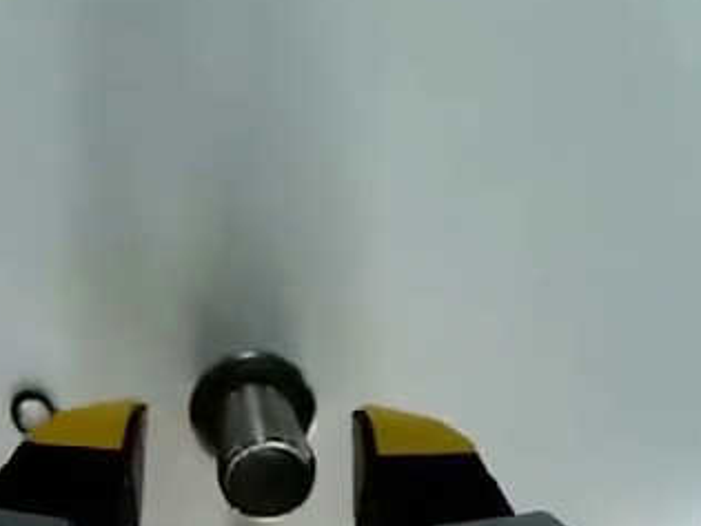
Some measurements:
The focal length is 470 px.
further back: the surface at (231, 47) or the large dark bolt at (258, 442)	The surface at (231, 47)
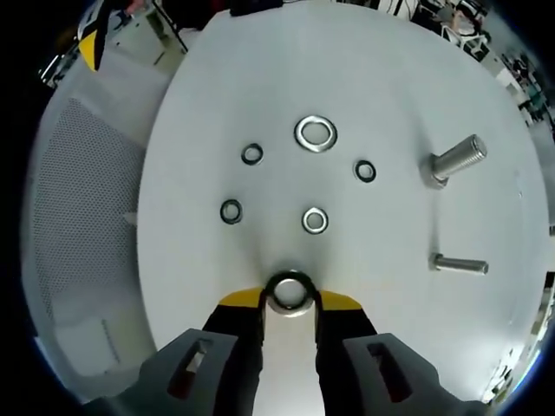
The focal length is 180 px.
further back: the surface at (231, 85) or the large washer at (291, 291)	The surface at (231, 85)
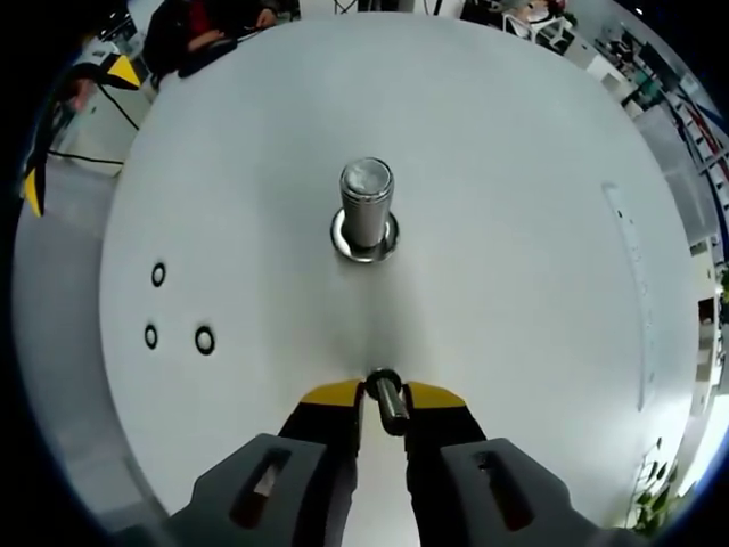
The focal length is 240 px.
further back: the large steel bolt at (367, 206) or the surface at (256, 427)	The surface at (256, 427)
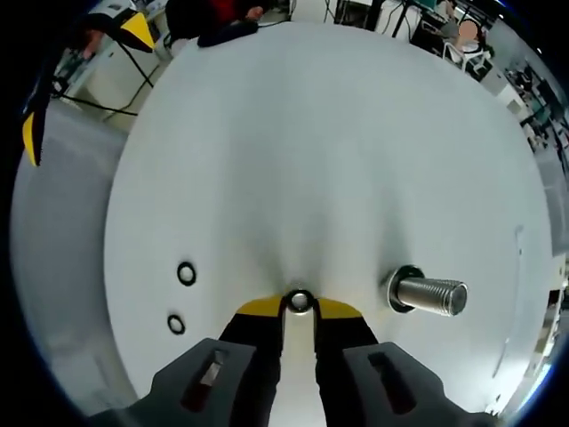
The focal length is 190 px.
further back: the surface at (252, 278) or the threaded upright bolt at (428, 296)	The surface at (252, 278)
